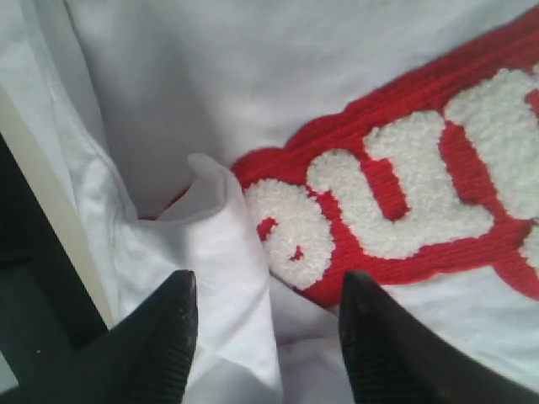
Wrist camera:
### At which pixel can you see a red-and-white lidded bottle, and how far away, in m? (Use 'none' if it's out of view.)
none

